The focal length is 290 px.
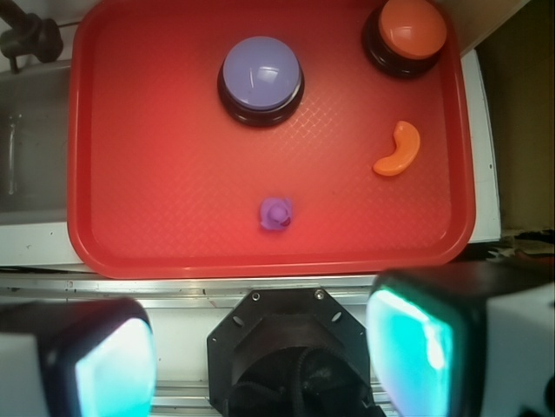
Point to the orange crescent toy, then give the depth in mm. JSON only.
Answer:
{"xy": [399, 150], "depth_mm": 281}

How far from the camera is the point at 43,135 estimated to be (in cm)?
30.4

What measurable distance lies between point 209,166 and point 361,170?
0.508 ft

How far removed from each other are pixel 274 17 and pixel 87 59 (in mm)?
204

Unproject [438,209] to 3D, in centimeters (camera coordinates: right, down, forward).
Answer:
(18.2, -0.3, 29.2)

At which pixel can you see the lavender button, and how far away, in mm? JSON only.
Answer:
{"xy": [261, 73], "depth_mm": 259}

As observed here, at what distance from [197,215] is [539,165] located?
13.70 inches

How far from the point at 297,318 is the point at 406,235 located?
140 millimetres

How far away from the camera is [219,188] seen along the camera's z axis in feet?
0.950

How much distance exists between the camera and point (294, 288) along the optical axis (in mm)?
270

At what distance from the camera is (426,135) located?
11.58 inches

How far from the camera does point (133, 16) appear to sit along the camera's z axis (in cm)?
29.4

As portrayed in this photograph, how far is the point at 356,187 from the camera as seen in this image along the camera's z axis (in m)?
0.290

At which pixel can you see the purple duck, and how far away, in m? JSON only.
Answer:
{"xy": [276, 215], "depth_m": 0.270}

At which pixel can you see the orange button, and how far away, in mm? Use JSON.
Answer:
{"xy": [413, 29], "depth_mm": 263}

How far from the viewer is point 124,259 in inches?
11.35

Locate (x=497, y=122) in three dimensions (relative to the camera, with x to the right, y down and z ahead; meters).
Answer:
(0.261, -0.101, 0.299)

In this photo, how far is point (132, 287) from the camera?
0.288 m
